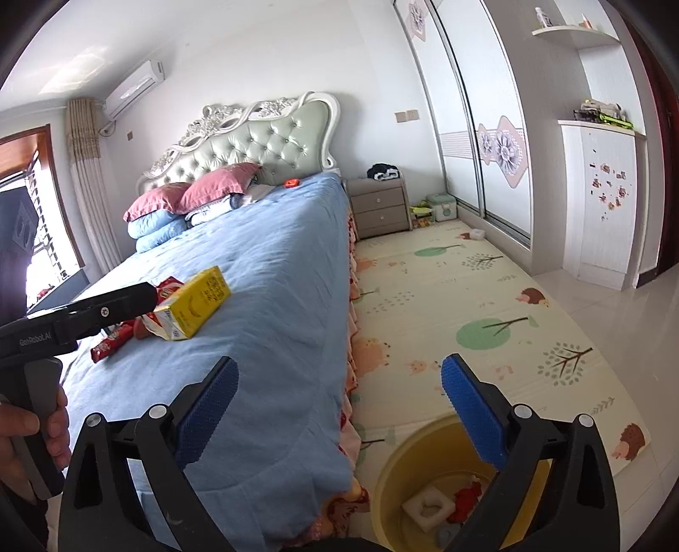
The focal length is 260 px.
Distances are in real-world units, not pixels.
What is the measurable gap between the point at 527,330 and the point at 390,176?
1363mm

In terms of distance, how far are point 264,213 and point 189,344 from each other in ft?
2.697

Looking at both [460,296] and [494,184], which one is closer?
[460,296]

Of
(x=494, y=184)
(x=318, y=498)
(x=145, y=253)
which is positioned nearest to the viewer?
(x=318, y=498)

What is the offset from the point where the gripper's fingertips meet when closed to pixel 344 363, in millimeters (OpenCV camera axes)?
(13, 134, 429)

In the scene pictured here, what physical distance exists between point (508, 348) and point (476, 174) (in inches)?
46.46

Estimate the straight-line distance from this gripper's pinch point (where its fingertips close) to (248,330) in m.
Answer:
0.187

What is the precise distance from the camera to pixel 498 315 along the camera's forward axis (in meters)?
0.872

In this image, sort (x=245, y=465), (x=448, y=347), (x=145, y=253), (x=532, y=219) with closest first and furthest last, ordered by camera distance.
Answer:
1. (x=245, y=465)
2. (x=448, y=347)
3. (x=532, y=219)
4. (x=145, y=253)

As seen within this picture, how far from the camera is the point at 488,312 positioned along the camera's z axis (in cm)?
90.1

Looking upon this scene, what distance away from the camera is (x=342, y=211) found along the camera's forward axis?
4.368 ft

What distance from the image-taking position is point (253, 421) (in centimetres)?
21.5

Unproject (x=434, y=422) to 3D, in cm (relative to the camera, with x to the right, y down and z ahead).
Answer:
(15.5, 22.0, 35.8)

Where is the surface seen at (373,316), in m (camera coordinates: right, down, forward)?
(0.150, 0.128, 1.089)

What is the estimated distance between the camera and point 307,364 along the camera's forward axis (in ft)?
1.251

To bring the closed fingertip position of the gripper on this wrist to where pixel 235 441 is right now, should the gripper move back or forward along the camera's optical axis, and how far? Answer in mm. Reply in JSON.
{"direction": "forward", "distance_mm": 53}

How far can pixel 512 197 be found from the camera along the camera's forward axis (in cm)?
108.2

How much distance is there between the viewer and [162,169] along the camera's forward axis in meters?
1.933

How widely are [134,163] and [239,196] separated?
65.63 inches

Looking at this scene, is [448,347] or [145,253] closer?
[448,347]

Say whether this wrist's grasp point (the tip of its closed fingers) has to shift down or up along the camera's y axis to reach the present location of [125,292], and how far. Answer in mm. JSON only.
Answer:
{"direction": "up", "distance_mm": 33}

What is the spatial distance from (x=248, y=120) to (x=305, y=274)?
77.23 inches

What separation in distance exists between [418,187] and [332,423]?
210.5cm

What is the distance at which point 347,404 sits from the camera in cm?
58.0

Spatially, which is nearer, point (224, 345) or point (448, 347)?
point (224, 345)

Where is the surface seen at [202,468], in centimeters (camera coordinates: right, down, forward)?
(-10.2, 13.7, 14.0)

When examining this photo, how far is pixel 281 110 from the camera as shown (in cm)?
171.3
